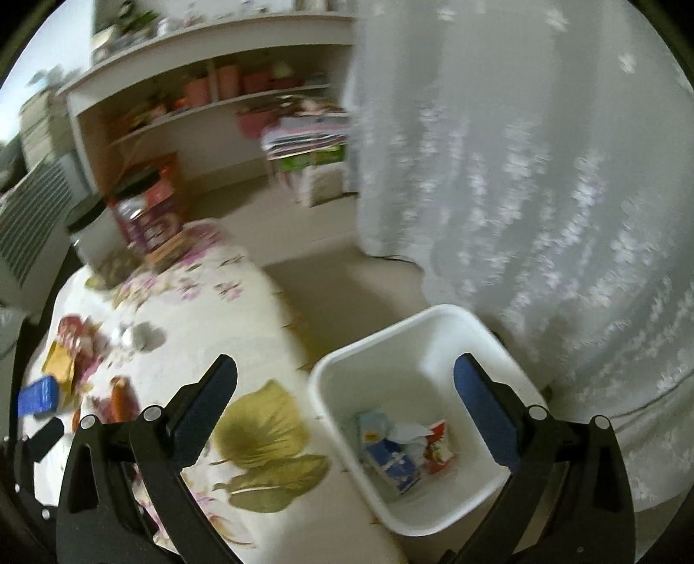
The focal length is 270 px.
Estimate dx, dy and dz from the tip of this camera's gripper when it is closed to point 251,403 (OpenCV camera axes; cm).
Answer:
(-10.2, 9.0, 12.0)

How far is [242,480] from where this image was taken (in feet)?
0.623

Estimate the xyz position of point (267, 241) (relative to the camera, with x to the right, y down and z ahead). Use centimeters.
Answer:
(-27.0, -14.2, 86.8)

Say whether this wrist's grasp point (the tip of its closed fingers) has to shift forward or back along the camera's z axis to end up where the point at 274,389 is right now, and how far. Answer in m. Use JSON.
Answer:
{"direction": "forward", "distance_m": 0.132}

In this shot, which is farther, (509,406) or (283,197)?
(283,197)

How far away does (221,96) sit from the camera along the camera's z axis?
2.564 ft

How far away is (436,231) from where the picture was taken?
548mm

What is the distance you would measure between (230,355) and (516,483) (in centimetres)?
30.8

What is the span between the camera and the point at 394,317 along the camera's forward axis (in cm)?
64.0

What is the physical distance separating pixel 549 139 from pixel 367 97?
40.0cm

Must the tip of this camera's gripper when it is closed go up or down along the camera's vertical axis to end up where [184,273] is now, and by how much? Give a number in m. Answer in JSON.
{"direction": "up", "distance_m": 0.052}

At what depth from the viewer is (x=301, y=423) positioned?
23.7 cm

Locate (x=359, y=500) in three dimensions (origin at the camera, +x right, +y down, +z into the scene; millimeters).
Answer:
(11, 196, 183)

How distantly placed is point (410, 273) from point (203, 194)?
1.059 metres

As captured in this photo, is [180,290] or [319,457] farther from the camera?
[180,290]

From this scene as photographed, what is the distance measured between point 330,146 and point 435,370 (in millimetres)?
816

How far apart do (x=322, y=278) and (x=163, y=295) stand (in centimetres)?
45.2

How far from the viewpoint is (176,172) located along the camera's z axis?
0.854 meters

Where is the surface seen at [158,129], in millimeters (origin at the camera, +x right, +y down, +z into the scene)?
(-832, -682, 811)

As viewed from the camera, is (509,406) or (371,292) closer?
(509,406)

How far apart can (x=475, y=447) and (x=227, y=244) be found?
0.567 m

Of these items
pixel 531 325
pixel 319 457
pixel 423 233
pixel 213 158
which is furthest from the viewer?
pixel 213 158

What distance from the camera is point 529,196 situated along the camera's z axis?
0.315 m

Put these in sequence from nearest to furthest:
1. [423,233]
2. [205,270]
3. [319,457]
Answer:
[319,457]
[205,270]
[423,233]

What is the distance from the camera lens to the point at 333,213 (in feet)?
3.184

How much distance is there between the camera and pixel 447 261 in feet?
1.728

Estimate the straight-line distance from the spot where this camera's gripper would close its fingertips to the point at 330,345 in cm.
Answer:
47.9
